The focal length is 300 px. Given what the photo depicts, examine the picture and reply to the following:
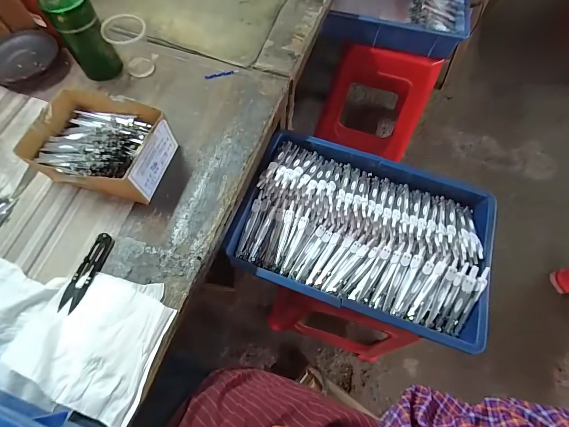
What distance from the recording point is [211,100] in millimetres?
492

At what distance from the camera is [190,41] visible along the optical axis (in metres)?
0.54

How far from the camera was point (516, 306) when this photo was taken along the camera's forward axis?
1.14 meters

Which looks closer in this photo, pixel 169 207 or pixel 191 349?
pixel 169 207

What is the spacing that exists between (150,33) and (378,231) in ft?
1.78

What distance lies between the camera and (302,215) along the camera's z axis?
20.40 inches

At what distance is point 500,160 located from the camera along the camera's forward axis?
43.69 inches

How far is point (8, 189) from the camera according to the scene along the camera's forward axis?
412 mm

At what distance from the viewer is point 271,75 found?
51.4 centimetres

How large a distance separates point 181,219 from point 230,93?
23.6 centimetres

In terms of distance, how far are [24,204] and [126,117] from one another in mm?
184

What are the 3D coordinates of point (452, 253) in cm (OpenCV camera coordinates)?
(27.7, 6.7, 48.7)

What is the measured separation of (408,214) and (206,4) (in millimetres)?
561

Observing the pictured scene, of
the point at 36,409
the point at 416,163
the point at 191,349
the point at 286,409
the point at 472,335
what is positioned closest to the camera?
the point at 36,409

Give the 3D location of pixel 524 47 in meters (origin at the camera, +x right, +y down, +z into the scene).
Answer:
(1.216, -0.840, 1.495)

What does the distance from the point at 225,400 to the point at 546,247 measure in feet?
4.18

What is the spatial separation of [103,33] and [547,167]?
4.364 ft

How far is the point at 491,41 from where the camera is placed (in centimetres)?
166.8

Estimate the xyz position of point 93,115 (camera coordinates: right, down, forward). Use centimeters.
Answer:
(-27.3, -14.0, 42.4)

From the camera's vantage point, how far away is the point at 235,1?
1.959 ft

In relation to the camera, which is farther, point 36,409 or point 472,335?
point 472,335

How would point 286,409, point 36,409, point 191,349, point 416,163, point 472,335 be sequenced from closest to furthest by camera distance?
point 36,409, point 286,409, point 472,335, point 191,349, point 416,163

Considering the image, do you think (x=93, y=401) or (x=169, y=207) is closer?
(x=93, y=401)
